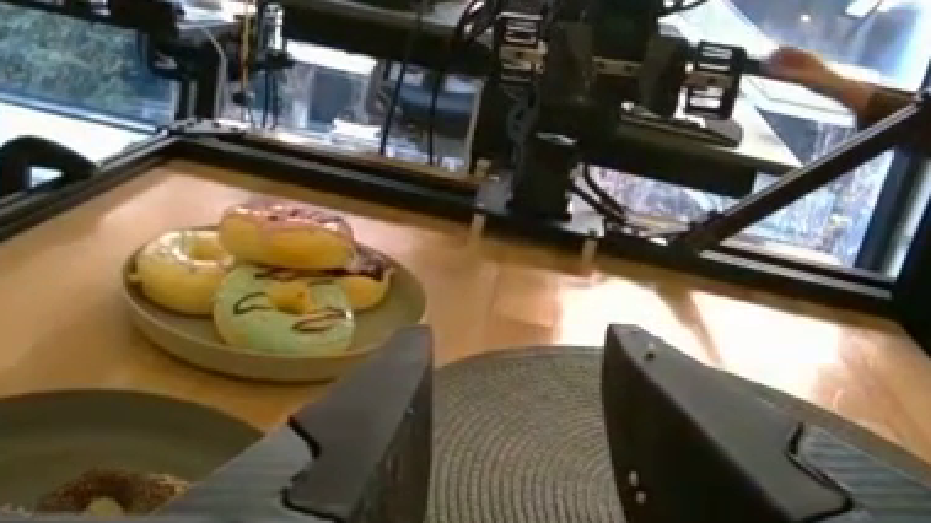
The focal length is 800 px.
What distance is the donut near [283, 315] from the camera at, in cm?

44.7 cm

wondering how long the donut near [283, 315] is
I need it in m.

0.080 m

